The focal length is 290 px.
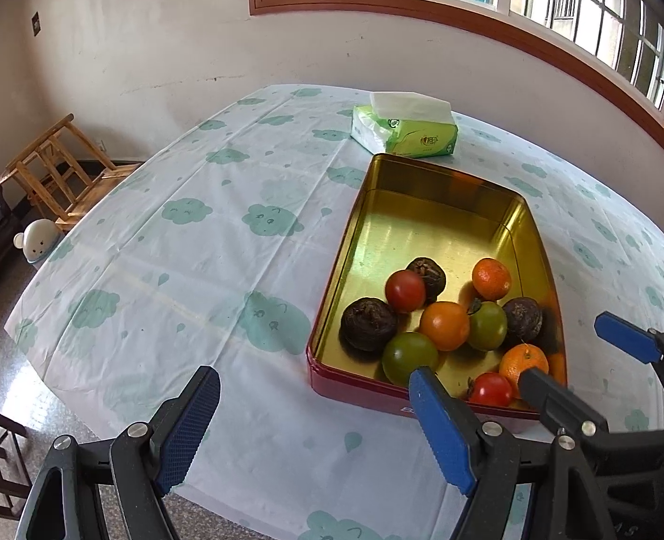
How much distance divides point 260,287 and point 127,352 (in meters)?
0.13

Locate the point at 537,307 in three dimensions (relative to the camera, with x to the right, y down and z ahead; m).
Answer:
(0.168, 0.027, 0.192)

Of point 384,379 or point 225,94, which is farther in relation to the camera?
point 225,94

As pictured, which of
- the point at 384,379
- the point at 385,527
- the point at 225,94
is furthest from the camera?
the point at 225,94

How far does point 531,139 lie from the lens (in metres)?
0.67

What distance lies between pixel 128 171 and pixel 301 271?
3.839 feet

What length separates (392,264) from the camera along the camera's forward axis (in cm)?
25.4

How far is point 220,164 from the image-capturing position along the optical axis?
1.175 feet

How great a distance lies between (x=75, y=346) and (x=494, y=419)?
337mm

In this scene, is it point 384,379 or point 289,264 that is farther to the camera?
point 289,264

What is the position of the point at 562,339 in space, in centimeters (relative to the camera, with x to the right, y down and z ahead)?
(16.5, 4.5, 15.5)

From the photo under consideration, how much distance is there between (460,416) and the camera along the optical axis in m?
0.08

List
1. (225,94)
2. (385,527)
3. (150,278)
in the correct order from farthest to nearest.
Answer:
(225,94)
(150,278)
(385,527)

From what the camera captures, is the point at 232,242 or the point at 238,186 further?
the point at 238,186

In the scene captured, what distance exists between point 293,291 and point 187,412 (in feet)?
0.52

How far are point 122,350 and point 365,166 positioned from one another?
0.34 m

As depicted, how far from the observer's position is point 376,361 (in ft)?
0.64

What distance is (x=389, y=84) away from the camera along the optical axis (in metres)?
0.74

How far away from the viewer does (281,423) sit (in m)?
0.17

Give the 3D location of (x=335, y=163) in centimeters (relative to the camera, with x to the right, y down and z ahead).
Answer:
(0.5, -13.8, 36.0)

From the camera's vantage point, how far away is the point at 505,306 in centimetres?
21.0

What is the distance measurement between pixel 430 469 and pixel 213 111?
128.0cm

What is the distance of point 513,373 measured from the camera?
16.4 centimetres
